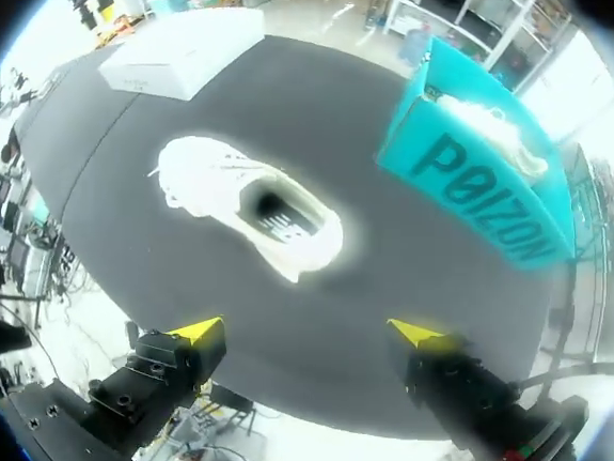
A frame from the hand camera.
> Let me know the depth of the teal box at 475,196. Give it in cm. Return JSON.
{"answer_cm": 26.6}
> Between pixel 345,135 and pixel 191,220, which is nearer the lens? Return JSON.
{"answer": "pixel 191,220"}
> what is distance of pixel 418,202 to the camera
Give it in cm. Return JSON.
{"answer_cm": 33.3}
> camera distance: pixel 359,327 less than pixel 219,124? Return JSON.
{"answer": true}
> What depth does the camera see pixel 365,150 at, in cm? Return JSON.
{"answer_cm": 34.9}
> Give me the range from the camera to pixel 461,298. Give it in cm. Return JSON.
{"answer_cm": 29.8}
